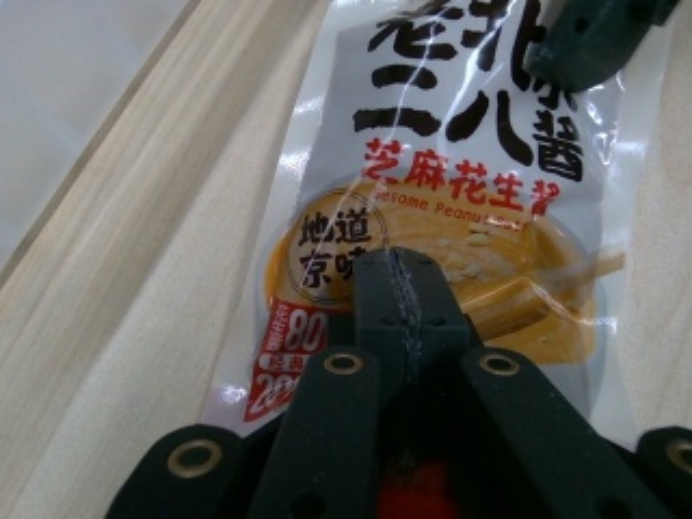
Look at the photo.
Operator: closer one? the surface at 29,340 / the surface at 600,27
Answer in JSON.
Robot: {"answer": "surface at 600,27"}
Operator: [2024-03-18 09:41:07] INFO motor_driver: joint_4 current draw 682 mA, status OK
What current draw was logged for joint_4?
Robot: 682 mA
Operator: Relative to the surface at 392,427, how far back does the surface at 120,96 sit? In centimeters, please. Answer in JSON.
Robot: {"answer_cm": 4.6}
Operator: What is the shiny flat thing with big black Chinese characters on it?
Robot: A packet of sesame peanut sauce
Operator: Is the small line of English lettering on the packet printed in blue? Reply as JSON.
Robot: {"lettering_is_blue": false, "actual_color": "red"}
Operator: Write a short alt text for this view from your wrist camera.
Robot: Dark gripper over a sauce packet on pale wood
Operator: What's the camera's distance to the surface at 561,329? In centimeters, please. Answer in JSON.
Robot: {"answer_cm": 8.9}
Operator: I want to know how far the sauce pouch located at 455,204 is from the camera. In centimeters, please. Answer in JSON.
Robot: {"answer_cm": 9.0}
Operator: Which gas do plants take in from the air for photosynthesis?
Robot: Carbon dioxide
